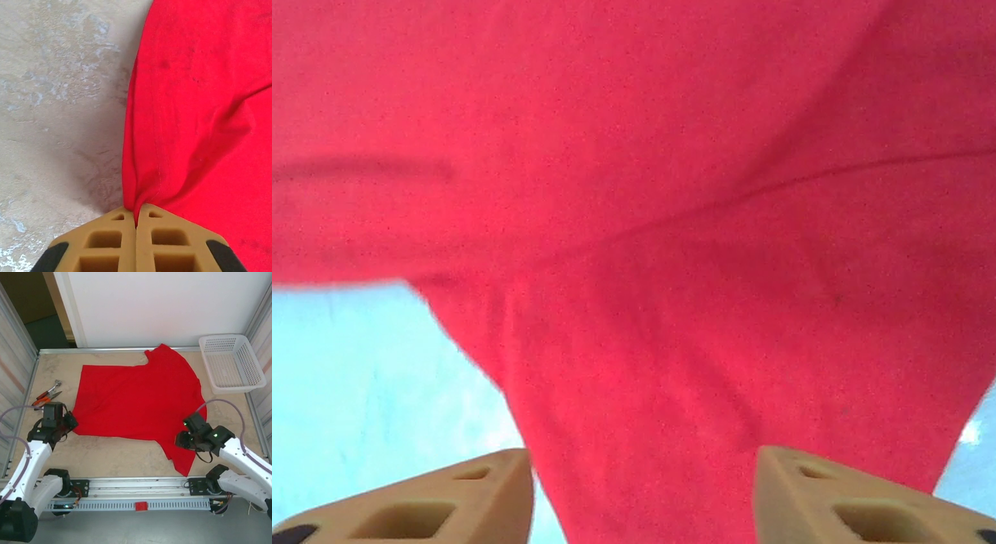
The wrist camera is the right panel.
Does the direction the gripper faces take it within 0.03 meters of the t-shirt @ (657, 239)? yes
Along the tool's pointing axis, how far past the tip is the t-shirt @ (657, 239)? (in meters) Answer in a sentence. For the fingertips to be even with the t-shirt @ (657, 239), the arm must advance 0.083 meters.
